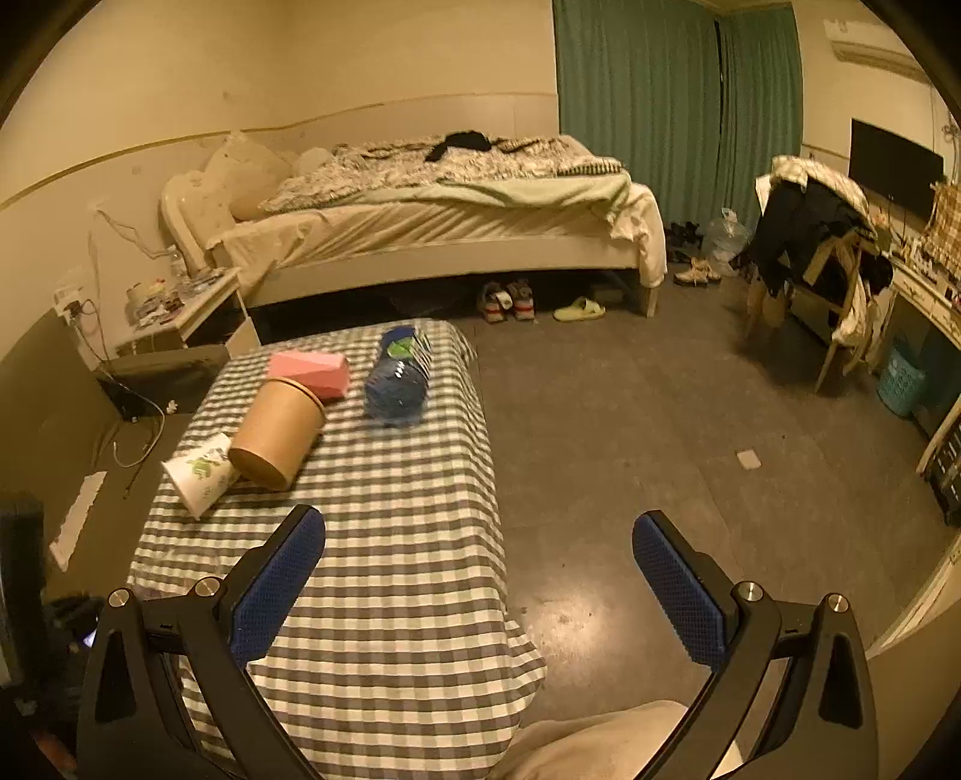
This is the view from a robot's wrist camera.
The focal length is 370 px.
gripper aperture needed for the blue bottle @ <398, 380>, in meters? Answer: roughly 0.061 meters
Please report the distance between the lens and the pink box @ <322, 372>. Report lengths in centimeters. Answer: Maybe 41.1 centimeters.
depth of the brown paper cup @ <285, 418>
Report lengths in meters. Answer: The depth is 0.320 meters.
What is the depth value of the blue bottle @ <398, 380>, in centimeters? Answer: Depth: 37.7 centimeters.
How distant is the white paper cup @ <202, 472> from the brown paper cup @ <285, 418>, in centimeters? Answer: It comes to 11.0 centimeters.
